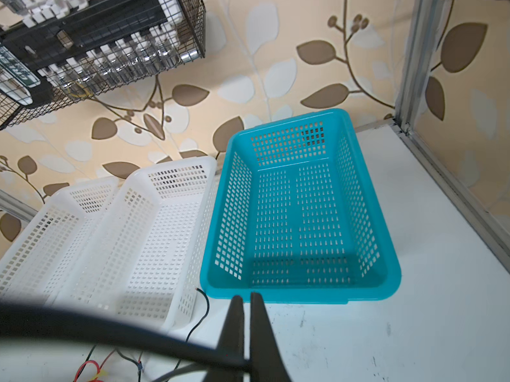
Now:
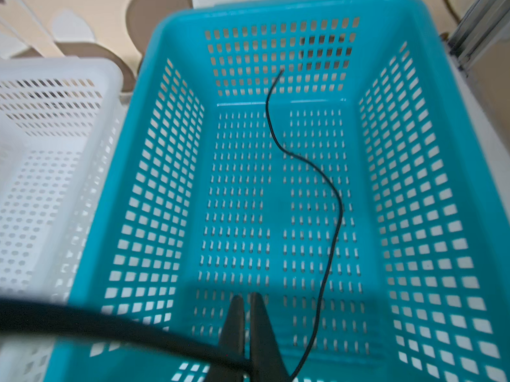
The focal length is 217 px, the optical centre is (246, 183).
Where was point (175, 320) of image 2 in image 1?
[243, 275]
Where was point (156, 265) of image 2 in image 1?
[234, 242]
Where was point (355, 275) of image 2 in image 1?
[340, 245]
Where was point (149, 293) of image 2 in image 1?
[232, 253]
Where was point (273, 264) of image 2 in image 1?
[294, 245]
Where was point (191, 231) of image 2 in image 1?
[249, 234]
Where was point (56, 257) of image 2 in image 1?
[199, 229]
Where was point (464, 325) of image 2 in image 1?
[370, 237]
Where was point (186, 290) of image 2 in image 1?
[248, 262]
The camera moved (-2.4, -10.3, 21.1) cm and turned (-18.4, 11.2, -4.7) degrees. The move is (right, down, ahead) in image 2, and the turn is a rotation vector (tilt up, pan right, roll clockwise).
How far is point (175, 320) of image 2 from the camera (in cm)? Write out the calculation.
Same point in image 1: (243, 275)
Lens distortion: small, but non-square pixels can throw off triangulation
Depth ≈ 21.2 cm
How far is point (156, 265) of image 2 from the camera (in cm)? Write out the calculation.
Same point in image 1: (234, 242)
Lens distortion: small
Without the rotation = (234, 242) rotated by (18.4, -11.2, 4.7) degrees = (189, 169)
Disparity in y = 169 - 265 = -96 px
Pixels from centre = 169 - 183 = -14 px
Depth = (focal length × move down - pixels from centre × move ahead) / disparity = (217 × (-10.3) - (-14) × 21.1) / (-96) = (-2235.1 - (-295.4)) / (-96) = -1939.7 / (-96) = 20.2 cm
